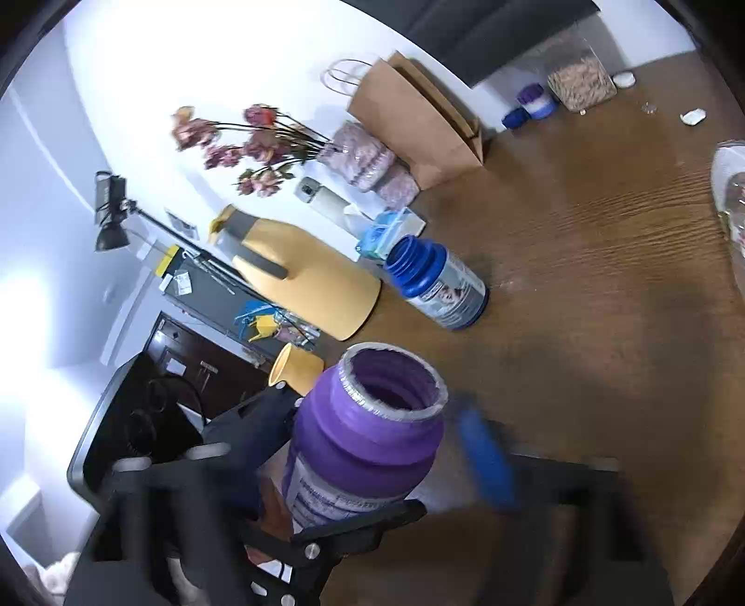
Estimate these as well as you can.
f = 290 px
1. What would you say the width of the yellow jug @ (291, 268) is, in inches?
Probably around 5.1 in.
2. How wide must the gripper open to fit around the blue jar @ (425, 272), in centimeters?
Somewhere near 6.1 cm.
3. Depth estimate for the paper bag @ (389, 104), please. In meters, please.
It's roughly 0.423 m from the lens.
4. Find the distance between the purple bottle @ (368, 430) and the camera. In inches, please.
It's 4.0 in away.
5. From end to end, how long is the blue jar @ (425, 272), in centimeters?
Roughly 10.8 cm at its longest.
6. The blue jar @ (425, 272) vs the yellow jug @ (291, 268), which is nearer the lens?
The blue jar sits closer.
